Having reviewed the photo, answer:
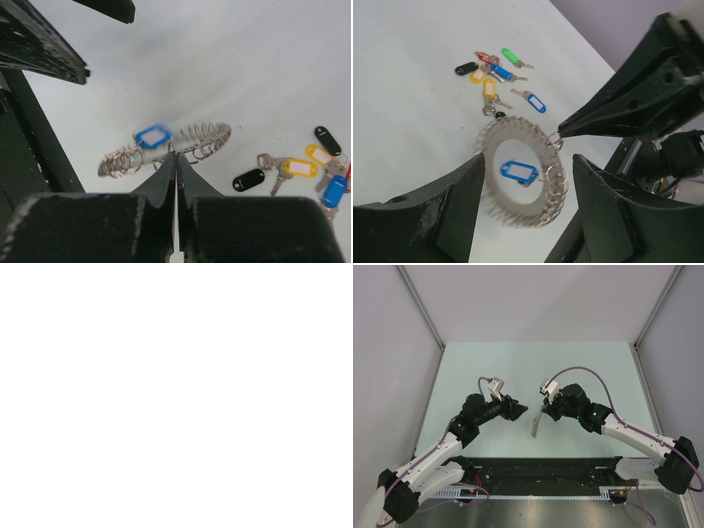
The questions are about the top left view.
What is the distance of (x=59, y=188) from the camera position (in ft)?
1.051

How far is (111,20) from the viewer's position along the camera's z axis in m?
0.364

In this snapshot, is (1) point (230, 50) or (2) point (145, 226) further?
(1) point (230, 50)

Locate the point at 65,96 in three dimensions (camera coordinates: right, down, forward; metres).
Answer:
(-0.182, -0.059, 0.344)

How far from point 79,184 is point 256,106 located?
11.55 inches

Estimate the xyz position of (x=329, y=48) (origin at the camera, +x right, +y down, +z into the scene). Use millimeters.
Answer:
(245, -136, 343)

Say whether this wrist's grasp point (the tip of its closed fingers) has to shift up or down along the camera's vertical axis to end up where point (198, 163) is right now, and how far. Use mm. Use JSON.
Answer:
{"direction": "down", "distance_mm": 29}

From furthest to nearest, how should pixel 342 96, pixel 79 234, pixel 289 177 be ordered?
pixel 342 96 > pixel 289 177 > pixel 79 234

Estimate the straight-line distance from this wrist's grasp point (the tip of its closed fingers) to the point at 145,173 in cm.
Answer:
17.9

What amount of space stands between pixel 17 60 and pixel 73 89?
0.259 m

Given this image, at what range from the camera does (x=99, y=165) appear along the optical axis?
12.69 inches

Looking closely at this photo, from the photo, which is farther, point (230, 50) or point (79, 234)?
point (230, 50)

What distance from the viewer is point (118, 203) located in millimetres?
34

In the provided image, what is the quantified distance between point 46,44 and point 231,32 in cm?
32.4

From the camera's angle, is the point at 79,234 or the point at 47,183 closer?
the point at 79,234

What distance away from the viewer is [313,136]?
0.318m

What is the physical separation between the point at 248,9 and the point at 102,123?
309mm

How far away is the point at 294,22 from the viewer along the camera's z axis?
353 mm

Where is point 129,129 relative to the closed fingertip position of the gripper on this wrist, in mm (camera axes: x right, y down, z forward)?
(-74, -23, 181)

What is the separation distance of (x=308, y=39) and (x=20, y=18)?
0.396 metres

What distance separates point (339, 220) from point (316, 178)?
0.063 meters

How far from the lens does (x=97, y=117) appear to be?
1.101 ft

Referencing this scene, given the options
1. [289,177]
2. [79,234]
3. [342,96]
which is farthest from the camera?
[342,96]

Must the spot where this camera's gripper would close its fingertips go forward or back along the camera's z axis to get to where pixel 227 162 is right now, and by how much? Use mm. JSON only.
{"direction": "forward", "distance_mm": 166}

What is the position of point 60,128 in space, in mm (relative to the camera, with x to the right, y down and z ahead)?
(-185, -8, 335)

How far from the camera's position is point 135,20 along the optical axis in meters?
0.363

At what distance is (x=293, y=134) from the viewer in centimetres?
32.0
